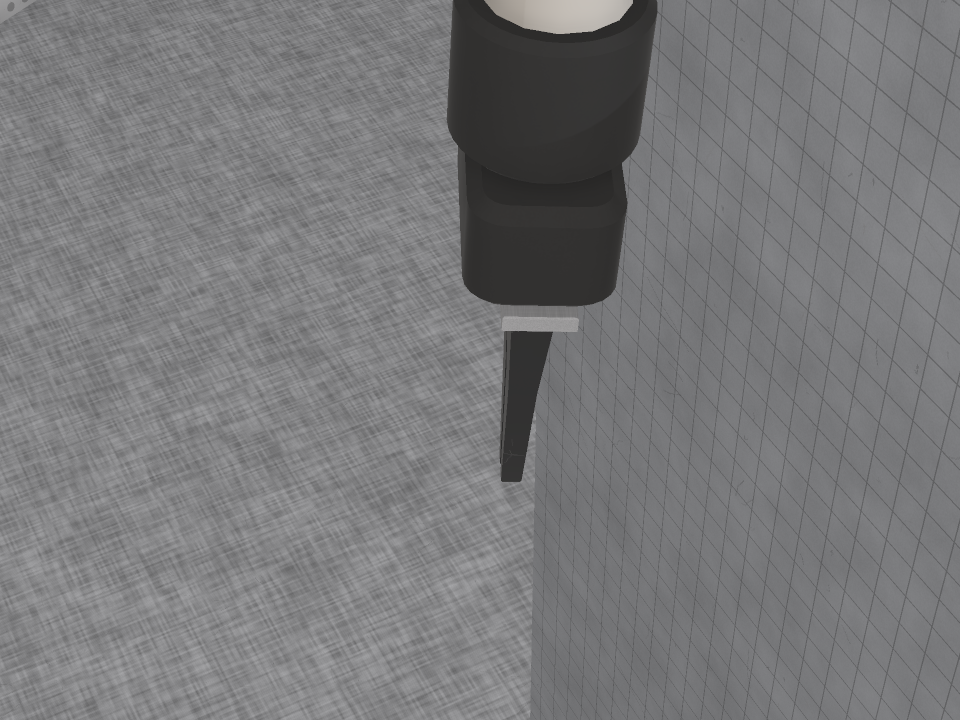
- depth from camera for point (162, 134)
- 2575 mm
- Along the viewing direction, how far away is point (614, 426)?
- 1078 mm
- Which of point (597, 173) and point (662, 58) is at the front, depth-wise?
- point (597, 173)
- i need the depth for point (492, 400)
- 2196 mm
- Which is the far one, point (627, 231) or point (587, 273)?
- point (627, 231)
